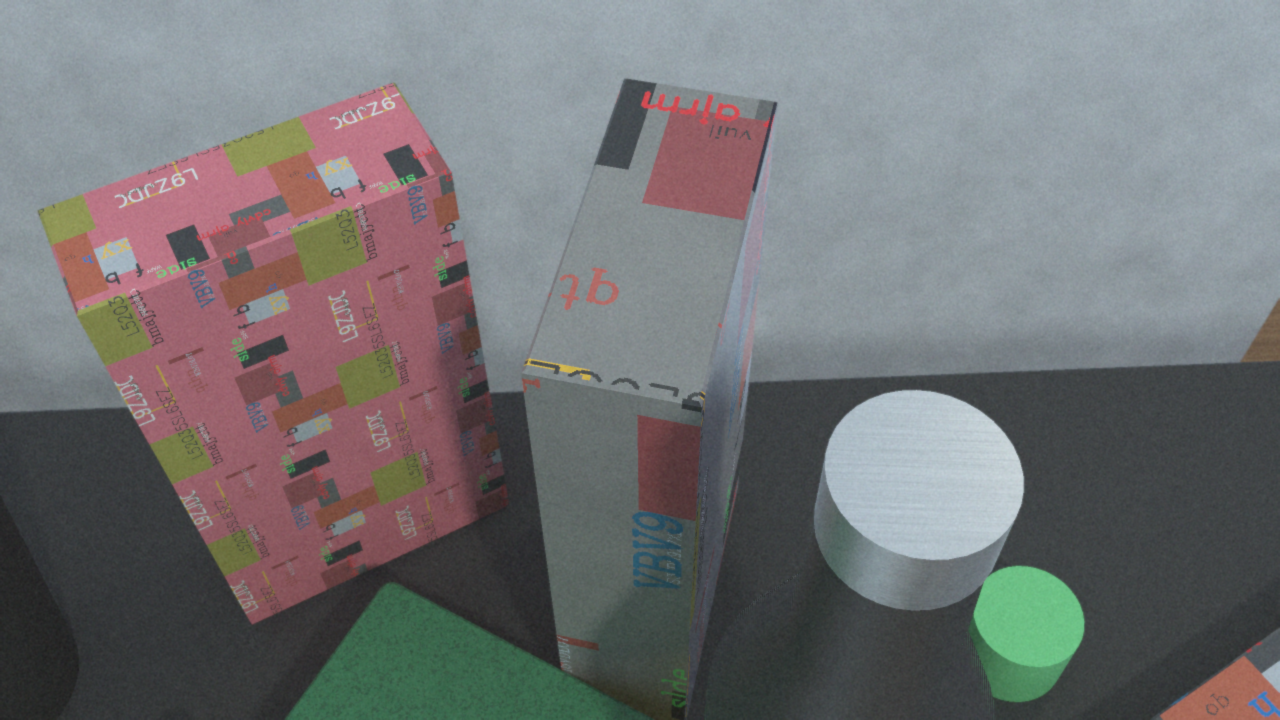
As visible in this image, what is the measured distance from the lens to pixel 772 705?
253 millimetres

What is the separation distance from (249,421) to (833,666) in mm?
193

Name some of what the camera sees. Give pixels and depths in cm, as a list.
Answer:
- box (649,386): 27.1 cm

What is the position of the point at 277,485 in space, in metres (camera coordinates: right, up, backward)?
(-0.106, -0.037, -0.390)

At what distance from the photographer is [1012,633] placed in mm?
406

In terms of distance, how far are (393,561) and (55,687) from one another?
0.360ft

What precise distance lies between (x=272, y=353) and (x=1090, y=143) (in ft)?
2.14

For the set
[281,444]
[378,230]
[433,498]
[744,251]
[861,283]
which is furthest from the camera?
[861,283]

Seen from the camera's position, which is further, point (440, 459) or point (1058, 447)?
point (1058, 447)

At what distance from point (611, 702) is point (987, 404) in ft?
0.62

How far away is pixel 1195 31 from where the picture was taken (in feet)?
2.57

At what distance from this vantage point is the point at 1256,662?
40.5 centimetres

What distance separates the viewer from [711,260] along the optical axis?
0.29 meters

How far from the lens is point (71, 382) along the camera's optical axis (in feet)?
3.34

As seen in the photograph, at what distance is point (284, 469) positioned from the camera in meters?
0.39

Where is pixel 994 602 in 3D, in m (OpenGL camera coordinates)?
(0.109, -0.075, -0.412)

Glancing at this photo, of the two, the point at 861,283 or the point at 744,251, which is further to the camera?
the point at 861,283

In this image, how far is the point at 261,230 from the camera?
31.9 cm
